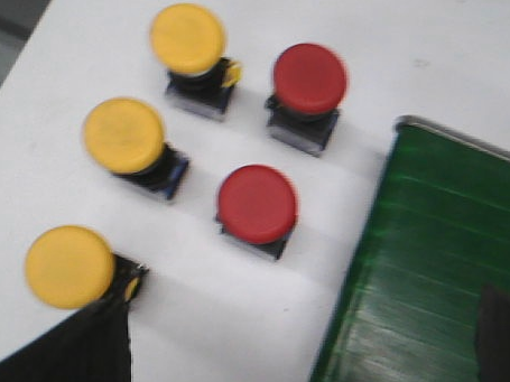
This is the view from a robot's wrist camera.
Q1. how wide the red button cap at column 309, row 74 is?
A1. 4 centimeters.

